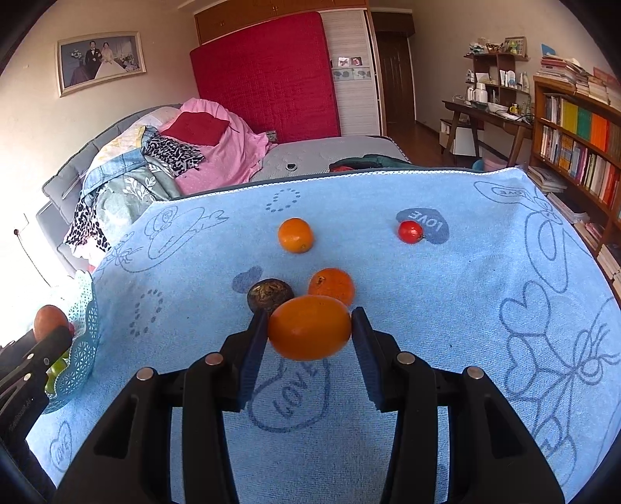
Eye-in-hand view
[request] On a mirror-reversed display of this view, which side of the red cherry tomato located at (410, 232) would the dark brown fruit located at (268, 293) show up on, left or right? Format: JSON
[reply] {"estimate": "right"}
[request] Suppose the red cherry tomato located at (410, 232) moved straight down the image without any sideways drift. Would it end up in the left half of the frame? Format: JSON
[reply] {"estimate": "no"}
